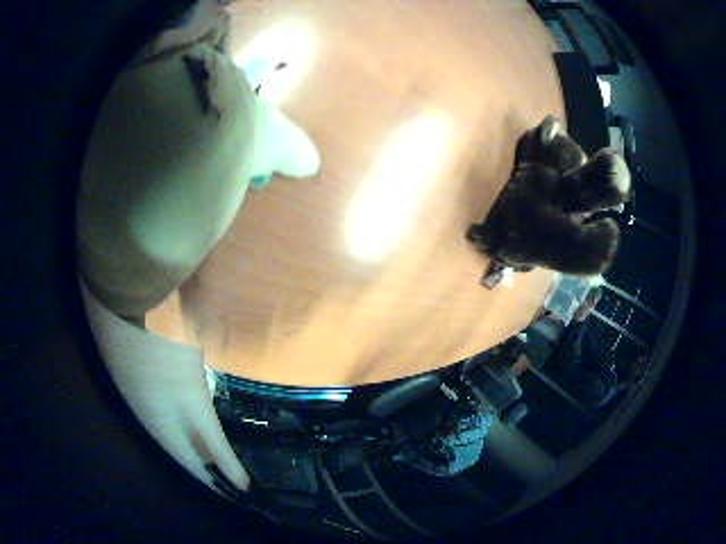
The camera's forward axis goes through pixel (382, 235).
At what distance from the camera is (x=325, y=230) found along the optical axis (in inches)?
4.31

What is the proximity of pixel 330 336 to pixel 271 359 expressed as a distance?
0.225 ft

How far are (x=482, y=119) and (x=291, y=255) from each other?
20.2 cm

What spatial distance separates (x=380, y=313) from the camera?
0.151m

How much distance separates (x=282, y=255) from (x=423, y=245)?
0.110 m

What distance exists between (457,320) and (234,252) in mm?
264

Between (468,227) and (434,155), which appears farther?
(468,227)

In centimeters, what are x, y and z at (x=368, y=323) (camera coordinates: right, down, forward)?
(-1.6, 8.6, 15.0)

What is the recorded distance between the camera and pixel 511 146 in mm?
160

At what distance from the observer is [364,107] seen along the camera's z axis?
9.4cm

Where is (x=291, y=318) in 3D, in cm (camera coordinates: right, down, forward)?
(-7.6, 7.0, 11.7)

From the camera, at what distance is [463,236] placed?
16.5 cm

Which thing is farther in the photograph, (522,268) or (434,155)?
(522,268)

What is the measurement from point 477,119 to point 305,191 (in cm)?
16.3

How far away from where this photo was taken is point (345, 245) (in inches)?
4.66

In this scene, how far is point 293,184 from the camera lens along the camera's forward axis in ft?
0.306

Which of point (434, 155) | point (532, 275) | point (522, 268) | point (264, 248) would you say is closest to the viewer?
point (264, 248)

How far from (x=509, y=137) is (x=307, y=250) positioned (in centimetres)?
23.8

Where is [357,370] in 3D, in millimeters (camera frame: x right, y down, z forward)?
(-35, 168, 169)

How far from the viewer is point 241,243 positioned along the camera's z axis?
8.9cm

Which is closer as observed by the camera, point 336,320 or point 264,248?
point 264,248

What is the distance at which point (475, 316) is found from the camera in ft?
0.785

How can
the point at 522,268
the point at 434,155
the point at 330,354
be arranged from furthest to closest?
the point at 522,268
the point at 330,354
the point at 434,155
